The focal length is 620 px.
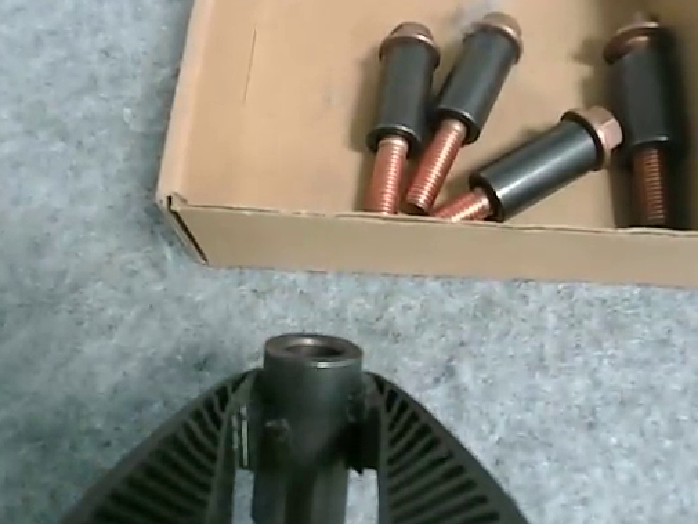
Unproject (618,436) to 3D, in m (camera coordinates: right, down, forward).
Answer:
(0.071, 0.046, 0.165)

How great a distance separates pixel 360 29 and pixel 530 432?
156mm

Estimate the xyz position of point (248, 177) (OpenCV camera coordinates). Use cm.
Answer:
(-3.3, -2.8, 20.6)

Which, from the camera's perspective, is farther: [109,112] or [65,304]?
[109,112]

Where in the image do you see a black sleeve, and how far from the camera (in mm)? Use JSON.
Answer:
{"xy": [304, 429], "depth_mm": 114}

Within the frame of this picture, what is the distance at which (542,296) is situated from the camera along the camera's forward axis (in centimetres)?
18.3

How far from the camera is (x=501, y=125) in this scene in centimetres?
20.9

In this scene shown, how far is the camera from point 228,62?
19.1 centimetres

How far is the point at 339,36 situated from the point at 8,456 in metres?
0.177

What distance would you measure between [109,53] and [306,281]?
0.126m

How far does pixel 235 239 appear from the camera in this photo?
0.167 m

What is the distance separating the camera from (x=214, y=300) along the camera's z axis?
0.621 feet

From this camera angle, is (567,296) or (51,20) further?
(51,20)

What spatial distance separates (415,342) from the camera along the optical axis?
0.589ft

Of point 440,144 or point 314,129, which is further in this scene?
point 314,129

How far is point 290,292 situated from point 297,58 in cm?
9.4

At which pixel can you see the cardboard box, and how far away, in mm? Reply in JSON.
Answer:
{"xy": [436, 245], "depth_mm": 163}

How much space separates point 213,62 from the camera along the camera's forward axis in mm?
175

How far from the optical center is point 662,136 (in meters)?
0.181
